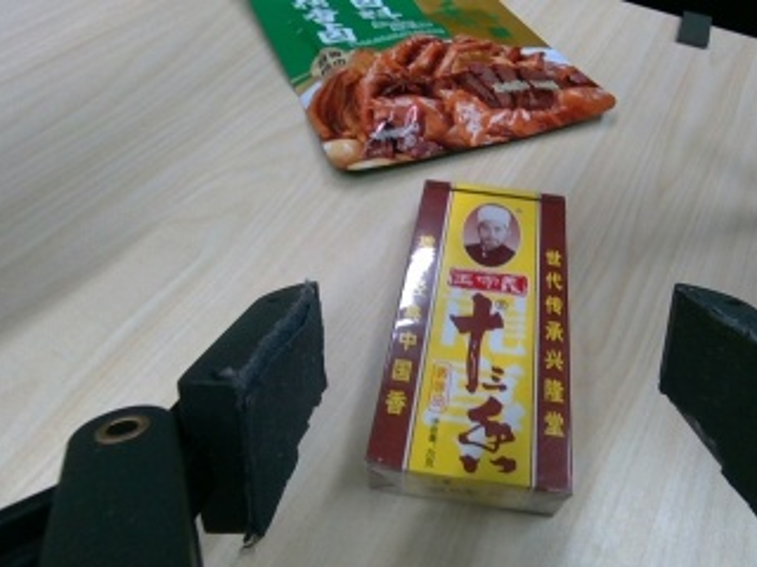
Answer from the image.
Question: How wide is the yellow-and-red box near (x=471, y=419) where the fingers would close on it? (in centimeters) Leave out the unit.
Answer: 5.7

